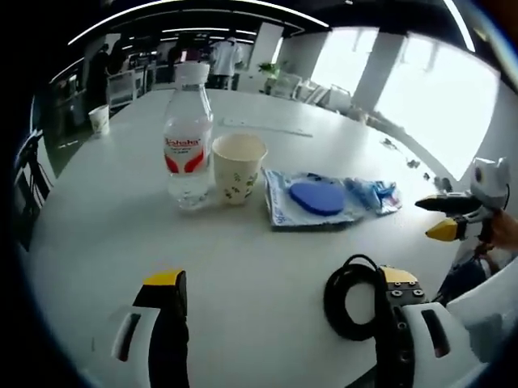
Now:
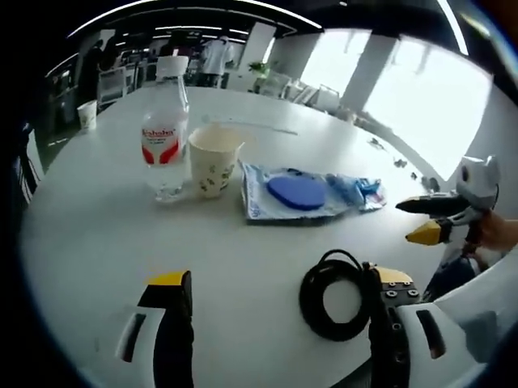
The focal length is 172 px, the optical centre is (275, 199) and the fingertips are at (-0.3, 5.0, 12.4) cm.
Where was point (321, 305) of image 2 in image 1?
[343, 307]
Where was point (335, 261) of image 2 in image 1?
[356, 265]
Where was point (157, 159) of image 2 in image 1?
[182, 168]
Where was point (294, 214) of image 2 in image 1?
[316, 220]
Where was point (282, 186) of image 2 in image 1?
[303, 192]
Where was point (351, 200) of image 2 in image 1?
[369, 204]
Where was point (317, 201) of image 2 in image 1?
[337, 206]
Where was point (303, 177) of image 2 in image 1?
[323, 182]
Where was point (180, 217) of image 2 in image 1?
[204, 225]
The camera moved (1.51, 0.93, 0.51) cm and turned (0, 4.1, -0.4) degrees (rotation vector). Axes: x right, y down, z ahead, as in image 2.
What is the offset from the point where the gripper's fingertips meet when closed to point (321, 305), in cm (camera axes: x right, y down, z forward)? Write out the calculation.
Same point in image 1: (343, 307)
Lens distortion: too large to triangulate
Depth ≈ 15.8 cm
Right of the camera ≈ 5.0 cm
Down from the camera ≈ 11.6 cm
Offset = (right, down, depth) - fingertips = (5.0, 11.6, 15.8) - (-0.3, 5.0, 12.4) = (5.3, 6.6, 3.4) cm
Between the fingers? no
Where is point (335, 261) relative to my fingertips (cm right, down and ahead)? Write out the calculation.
Same point in image 1: (356, 265)
Lens distortion: too large to triangulate
Depth ≈ 21.0 cm
Right of the camera ≈ 8.0 cm
Down from the camera ≈ 8.3 cm
Offset = (right, down, depth) - fingertips = (8.0, 8.3, 21.0) - (-0.3, 5.0, 12.4) = (8.3, 3.3, 8.6) cm
Between the fingers? no
